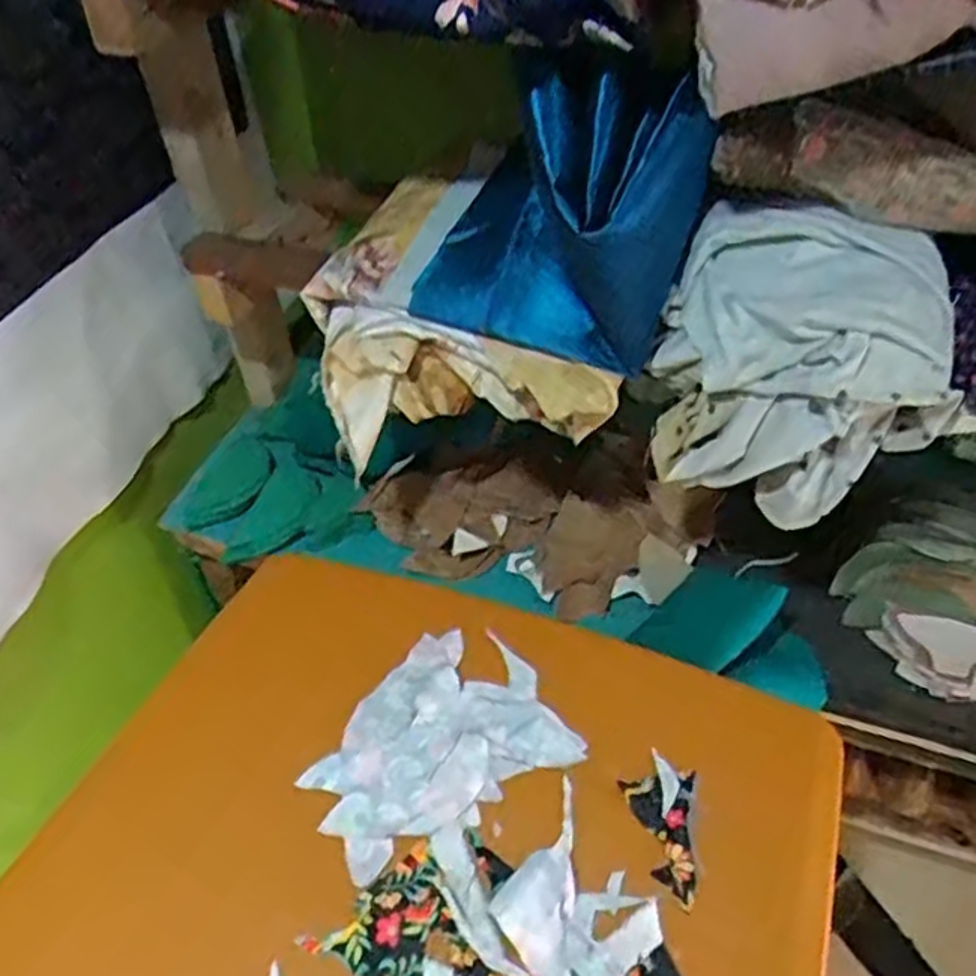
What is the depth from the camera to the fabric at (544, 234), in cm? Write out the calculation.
Edge pixels: (630, 58), (525, 348)
Real size across the line of sight ≈ 21.2 cm
Size in pixels = sqrt((630 - 525)^2 + (348 - 58)^2) = 308 px
Focal length ≈ 880 px
Depth = focal length * real size / size in pixels = 880 * 21.2 / 308 = 60.6 cm
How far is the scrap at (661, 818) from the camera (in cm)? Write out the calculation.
Edge pixels: (653, 749), (688, 909)
Real size across the line of sight ≈ 10.5 cm
Size in pixels = sqrt((688 - 653)^2 + (909 - 749)^2) = 164 px
Depth = focal length * real size / size in pixels = 880 * 10.5 / 164 = 56.3 cm
